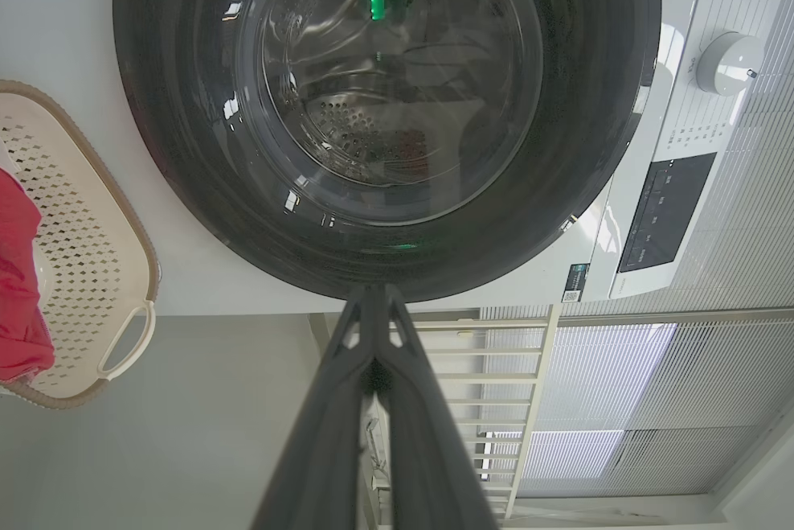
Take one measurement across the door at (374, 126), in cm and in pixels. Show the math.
Actual size ≈ 47.9 cm
Edge pixels: (137, 126), (632, 126)
Apparent size = 632 - 137 = 495 px
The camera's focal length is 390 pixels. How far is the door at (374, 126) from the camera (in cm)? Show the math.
Distance from the camera = focal length × actual size / apparent size = 390 × 47.9 / 495 = 37.7 cm
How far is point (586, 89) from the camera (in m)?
0.352
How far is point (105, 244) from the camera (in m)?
0.495
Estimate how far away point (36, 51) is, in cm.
41.0
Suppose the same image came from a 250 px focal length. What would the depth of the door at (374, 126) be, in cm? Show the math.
Distance from the camera = focal length × actual size / apparent size = 250 × 47.9 / 495 = 24.2 cm
